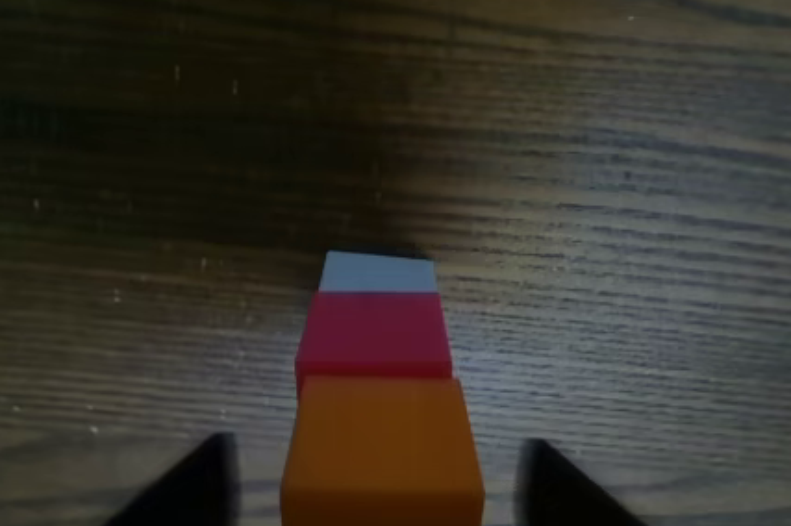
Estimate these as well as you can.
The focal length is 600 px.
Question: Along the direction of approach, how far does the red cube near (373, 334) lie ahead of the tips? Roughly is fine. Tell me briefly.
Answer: The approach depth from the fingertips to the red cube near (373, 334) is about 2 cm.

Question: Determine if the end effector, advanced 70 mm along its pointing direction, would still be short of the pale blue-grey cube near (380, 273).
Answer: no

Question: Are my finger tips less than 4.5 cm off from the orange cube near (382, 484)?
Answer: yes

